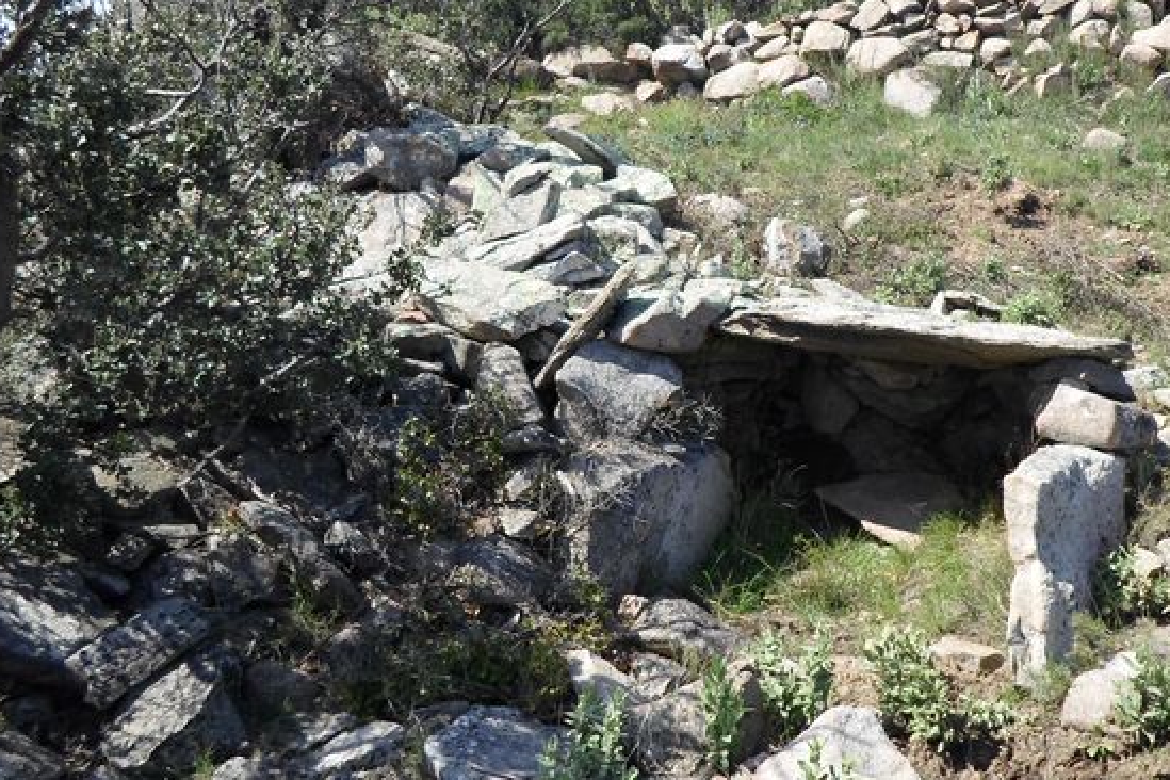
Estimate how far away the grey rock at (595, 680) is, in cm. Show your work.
Edge pixels: (567, 650), (635, 702)
Physical span ≈ 32.7 cm
Span in pixels = √((635 − 567)² + (702 − 650)²) = 86 px
Focal length ≈ 1300 px
Depth = focal length × physical span / span in pixels = 1300 × 32.7 / 86 = 494.3 cm
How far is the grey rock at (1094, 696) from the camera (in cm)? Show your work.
Edge pixels: (1123, 651), (1080, 730)
Physical span ≈ 32.8 cm
Span in pixels = √((1123 − 1080)² + (730 − 651)²) = 90 px
Depth = focal length × physical span / span in pixels = 1300 × 32.8 / 90 = 473.8 cm
